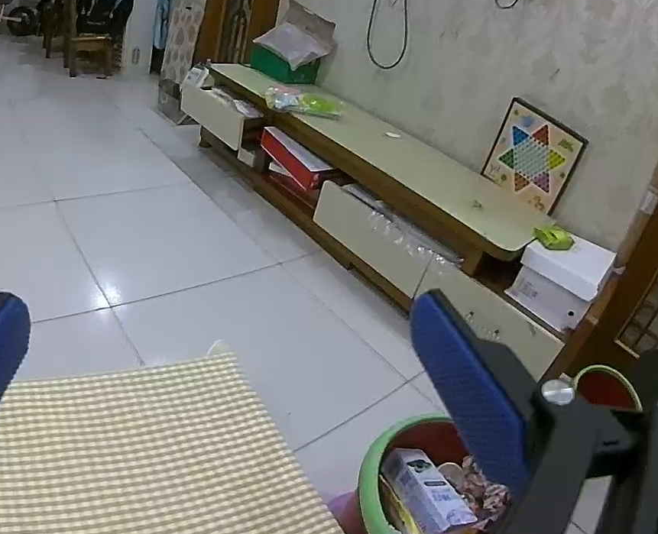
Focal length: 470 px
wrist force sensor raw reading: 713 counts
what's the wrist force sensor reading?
the wrist force sensor reads 713 counts.
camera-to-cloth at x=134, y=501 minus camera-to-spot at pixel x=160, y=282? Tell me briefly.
Just about -0.92 metres.
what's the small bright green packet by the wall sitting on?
a white box
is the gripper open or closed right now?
open
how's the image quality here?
it's a bit soft and grainy, but the room is lit well enough to make things out.
